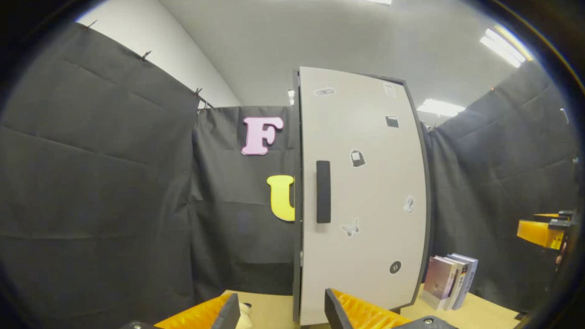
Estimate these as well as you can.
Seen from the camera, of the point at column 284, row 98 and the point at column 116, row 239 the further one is the point at column 284, row 98.
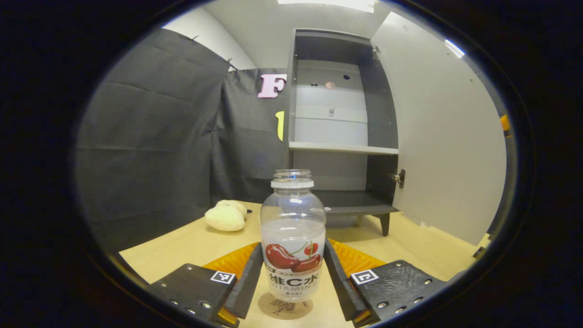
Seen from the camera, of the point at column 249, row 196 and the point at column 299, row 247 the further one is the point at column 249, row 196.
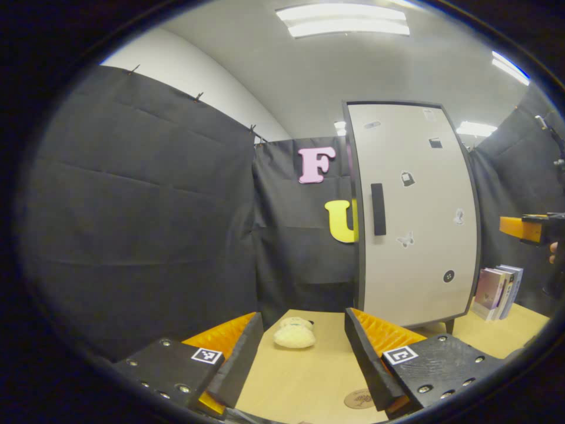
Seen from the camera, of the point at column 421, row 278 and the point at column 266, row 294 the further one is the point at column 266, row 294.
